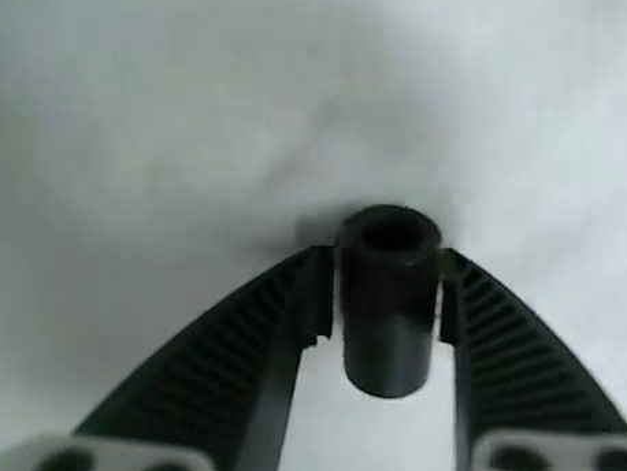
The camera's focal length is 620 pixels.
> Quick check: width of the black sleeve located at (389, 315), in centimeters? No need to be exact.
~2 centimeters
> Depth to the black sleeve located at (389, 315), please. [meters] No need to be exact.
~0.12 meters
